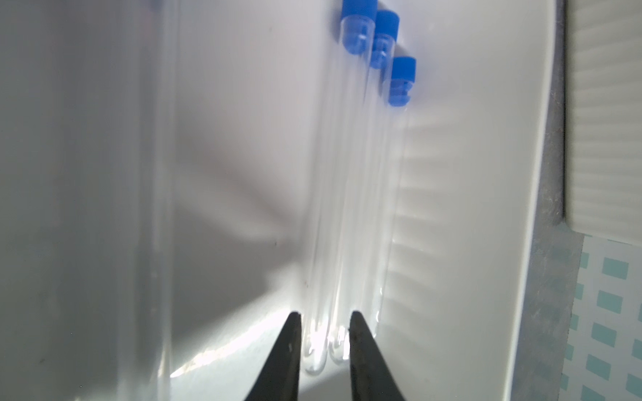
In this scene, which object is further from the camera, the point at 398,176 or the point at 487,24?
the point at 398,176

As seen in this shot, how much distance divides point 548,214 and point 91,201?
1.457 feet

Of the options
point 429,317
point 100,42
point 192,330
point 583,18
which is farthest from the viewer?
point 583,18

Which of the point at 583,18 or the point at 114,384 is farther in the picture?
the point at 583,18

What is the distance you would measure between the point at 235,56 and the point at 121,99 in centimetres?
3.7

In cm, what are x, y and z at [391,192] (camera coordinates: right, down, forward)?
(4.1, -0.5, 14.1)

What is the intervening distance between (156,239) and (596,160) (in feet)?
1.504

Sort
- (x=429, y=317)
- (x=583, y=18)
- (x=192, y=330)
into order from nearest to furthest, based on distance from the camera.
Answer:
(x=192, y=330) → (x=429, y=317) → (x=583, y=18)

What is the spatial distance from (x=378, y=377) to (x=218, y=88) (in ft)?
0.316

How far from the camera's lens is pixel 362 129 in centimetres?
12.2

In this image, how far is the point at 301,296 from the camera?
4.63 inches

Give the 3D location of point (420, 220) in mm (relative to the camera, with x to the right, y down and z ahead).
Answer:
(55, 10, 136)

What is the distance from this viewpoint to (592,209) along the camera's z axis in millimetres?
324

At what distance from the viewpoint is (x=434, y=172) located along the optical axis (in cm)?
12.9

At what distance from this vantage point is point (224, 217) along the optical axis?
0.092 m

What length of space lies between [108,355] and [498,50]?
0.179m

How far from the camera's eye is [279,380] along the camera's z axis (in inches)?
2.58

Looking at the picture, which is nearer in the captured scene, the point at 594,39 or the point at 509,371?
the point at 509,371

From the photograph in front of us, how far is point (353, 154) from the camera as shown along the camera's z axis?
0.121m

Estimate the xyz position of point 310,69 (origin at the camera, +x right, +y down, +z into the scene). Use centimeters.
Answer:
(-0.4, -5.2, 10.1)

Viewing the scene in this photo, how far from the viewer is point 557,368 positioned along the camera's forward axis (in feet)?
1.492

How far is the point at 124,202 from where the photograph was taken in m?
0.073

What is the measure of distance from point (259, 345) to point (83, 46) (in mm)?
112
